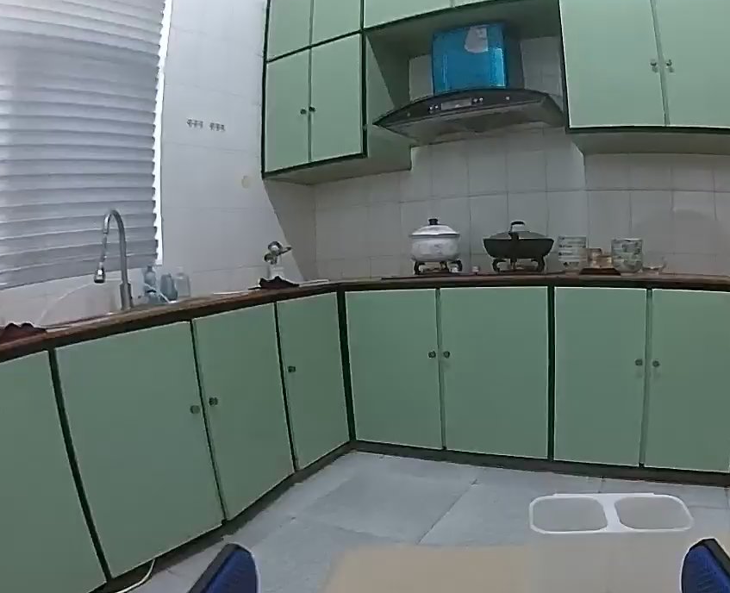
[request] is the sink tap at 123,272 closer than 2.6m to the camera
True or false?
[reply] True.
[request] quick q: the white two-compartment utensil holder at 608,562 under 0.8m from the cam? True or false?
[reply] True.
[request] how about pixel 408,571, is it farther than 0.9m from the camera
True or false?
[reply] False.
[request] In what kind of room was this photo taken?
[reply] It was taken in a kitchen.
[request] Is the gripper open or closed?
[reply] The gripper is open, with its two fingers wide apart.
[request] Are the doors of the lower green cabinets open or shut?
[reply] Shut
